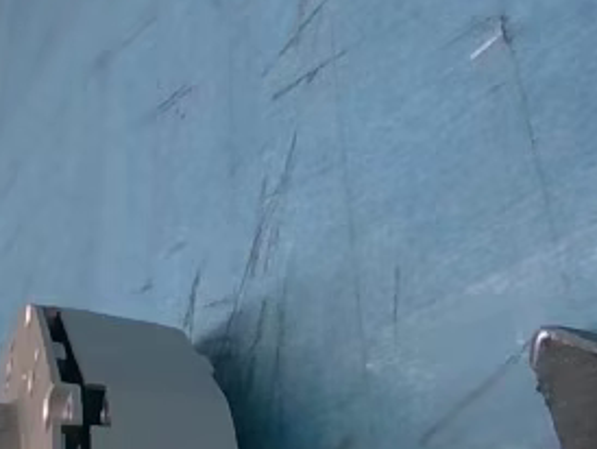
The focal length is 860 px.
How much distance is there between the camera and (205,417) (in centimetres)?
14.0

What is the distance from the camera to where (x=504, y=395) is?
0.393 feet

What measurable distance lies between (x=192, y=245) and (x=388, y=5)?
0.242 ft

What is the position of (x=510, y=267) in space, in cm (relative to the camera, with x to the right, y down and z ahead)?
(2.9, 0.6, 12.4)

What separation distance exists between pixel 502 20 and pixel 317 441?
7.4 centimetres

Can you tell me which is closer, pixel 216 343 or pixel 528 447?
pixel 528 447

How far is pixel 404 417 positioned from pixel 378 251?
0.029 meters

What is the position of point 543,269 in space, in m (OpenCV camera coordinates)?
(0.032, 0.006, 0.120)

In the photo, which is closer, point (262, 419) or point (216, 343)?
point (262, 419)

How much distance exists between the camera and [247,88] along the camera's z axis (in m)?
0.202

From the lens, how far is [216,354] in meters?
0.184

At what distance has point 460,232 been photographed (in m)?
0.134

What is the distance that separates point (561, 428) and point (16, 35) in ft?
1.245

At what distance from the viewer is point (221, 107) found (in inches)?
8.36

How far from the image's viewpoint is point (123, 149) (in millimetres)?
260

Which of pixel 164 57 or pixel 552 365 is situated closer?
pixel 552 365

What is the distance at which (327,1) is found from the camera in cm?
18.2

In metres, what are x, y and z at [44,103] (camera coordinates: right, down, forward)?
(-0.104, -0.050, 0.346)

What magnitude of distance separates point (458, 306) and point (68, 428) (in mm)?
61

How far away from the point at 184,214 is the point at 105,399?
0.086 metres

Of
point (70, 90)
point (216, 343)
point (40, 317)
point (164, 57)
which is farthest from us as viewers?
point (70, 90)

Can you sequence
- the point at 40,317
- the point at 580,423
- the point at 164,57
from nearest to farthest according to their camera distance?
the point at 580,423 → the point at 40,317 → the point at 164,57

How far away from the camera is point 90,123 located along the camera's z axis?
0.958 feet
